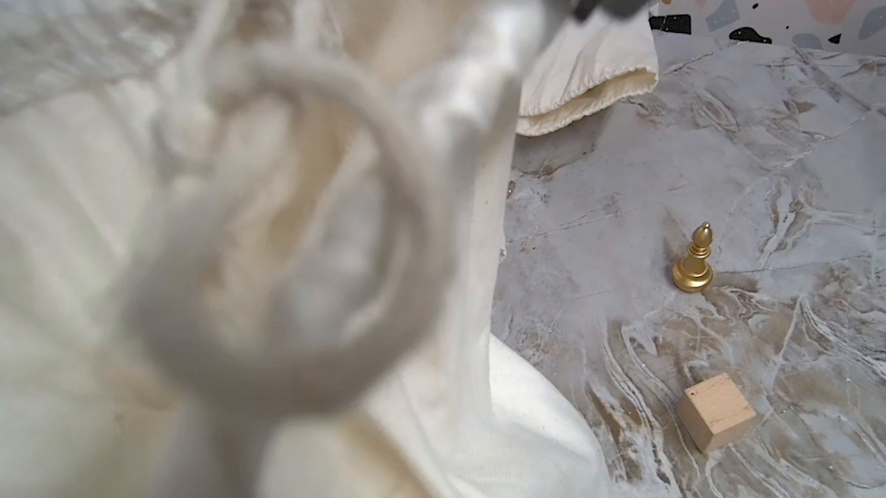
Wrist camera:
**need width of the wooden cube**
roughly 3.9 cm

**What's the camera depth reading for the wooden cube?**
roughly 29.5 cm

